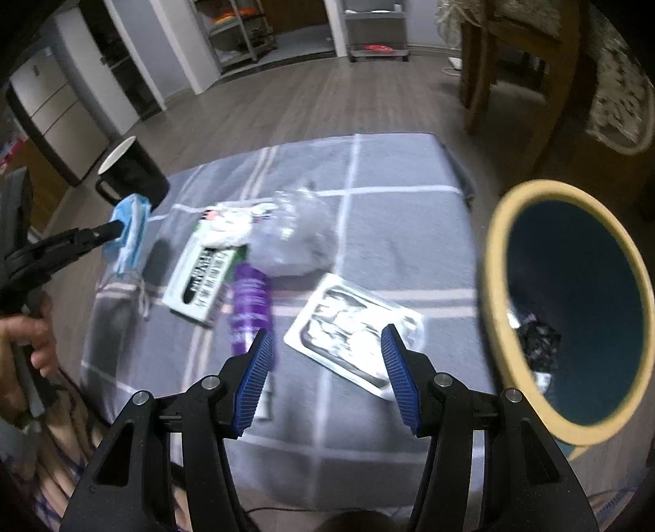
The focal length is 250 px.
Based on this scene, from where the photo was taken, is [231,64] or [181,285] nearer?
[181,285]

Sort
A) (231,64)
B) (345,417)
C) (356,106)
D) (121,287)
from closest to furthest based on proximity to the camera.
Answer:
(345,417) → (121,287) → (356,106) → (231,64)

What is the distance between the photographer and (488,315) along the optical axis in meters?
0.150

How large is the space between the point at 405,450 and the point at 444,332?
0.094 meters

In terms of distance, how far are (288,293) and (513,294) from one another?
14.47 inches

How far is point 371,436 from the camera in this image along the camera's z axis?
151 millimetres

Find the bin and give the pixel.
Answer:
(573, 311)

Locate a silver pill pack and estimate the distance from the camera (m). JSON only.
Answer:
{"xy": [352, 327], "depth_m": 0.183}

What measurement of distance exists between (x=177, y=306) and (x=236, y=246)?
86 mm

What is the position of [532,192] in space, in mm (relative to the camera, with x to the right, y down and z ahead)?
(200, -77, 178)

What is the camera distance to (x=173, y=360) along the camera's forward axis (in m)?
0.207

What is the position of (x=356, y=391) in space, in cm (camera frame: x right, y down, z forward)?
(2.1, 8.8, 16.9)

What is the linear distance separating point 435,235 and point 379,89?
0.963 m

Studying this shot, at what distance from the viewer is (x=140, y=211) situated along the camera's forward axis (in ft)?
0.677

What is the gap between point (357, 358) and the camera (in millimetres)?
173

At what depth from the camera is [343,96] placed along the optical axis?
33.13 inches

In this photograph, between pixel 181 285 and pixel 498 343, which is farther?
pixel 181 285

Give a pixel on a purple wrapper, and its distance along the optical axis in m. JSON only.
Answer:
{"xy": [250, 311], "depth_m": 0.188}

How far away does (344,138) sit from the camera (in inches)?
12.12

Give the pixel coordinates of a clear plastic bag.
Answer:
(295, 233)

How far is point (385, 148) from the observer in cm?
28.3
